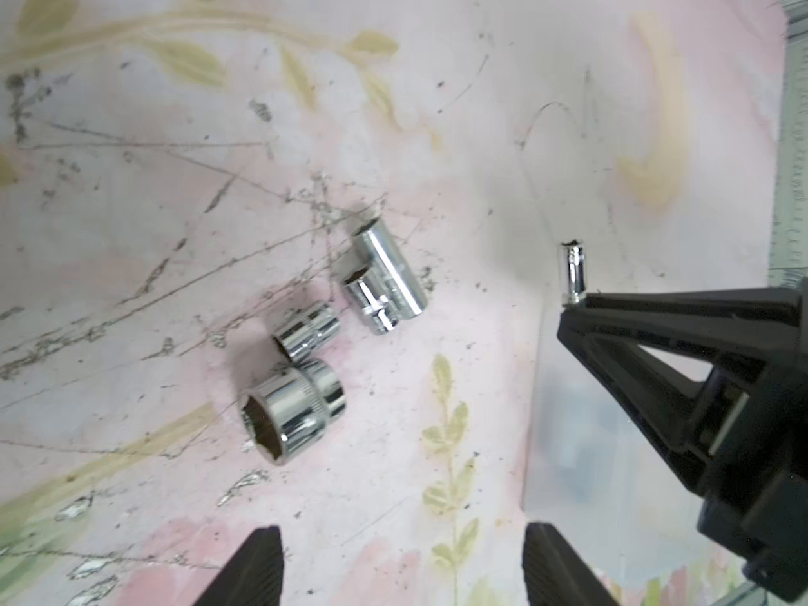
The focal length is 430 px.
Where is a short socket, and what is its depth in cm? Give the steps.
Location: (288, 410)
Edge pixels: (250, 438), (337, 377)
Size in pixels = sqrt((337 - 250)^2 + (438 - 377)^2) = 106 px
Real size ≈ 4.2 cm
Distance = focal length * real size / size in pixels = 430 * 4.2 / 106 = 17.0 cm
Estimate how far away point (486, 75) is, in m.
0.260
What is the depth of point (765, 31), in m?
0.550
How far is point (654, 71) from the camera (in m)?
0.381
